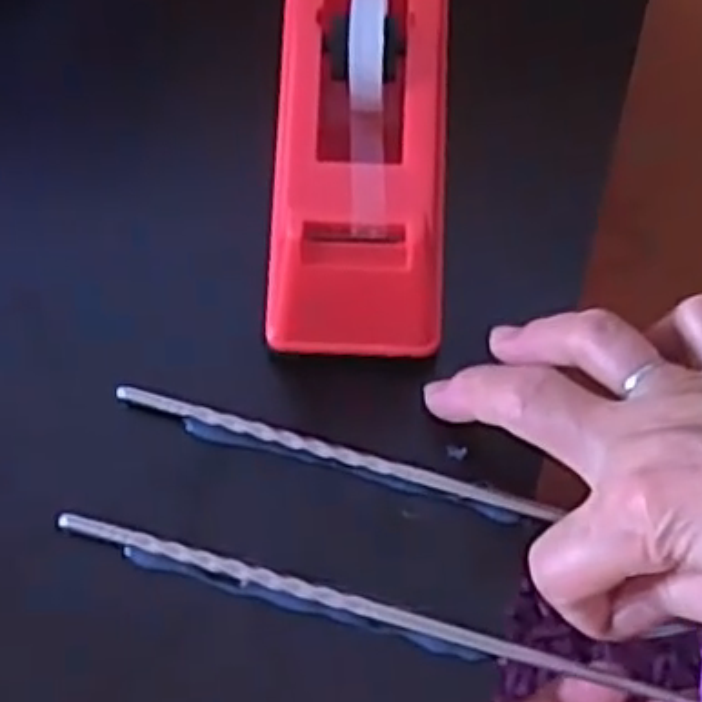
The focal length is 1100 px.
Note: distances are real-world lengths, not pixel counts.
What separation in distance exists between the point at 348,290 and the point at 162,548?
102 mm

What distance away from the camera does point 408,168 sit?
37.1 cm

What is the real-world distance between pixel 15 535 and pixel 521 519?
164mm

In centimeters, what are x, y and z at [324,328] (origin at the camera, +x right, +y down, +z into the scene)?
(-0.9, -0.8, 37.3)

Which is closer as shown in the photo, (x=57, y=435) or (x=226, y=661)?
(x=226, y=661)

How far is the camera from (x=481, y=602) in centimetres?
35.9

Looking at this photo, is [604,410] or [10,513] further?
[10,513]

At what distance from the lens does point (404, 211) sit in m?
0.34

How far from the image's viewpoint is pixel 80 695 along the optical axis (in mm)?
333

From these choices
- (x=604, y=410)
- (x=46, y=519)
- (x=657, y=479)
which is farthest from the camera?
(x=46, y=519)

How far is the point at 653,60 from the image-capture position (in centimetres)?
59.5

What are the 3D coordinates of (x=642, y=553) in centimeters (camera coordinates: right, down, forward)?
(7.7, 5.4, 29.0)

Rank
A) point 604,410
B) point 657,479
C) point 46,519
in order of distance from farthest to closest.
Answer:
point 46,519 > point 604,410 > point 657,479

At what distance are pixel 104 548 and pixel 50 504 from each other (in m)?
0.02

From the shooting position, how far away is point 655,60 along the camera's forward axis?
0.59 meters

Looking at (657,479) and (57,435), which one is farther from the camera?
(57,435)

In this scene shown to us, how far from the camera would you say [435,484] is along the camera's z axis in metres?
0.37

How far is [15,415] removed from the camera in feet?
1.24

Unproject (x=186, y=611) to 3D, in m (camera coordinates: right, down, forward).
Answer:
(-0.051, 0.081, 0.340)

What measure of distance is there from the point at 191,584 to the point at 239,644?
0.081 ft

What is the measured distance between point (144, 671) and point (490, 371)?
140 millimetres

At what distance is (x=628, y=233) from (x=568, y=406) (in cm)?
40.9

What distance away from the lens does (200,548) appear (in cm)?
35.1
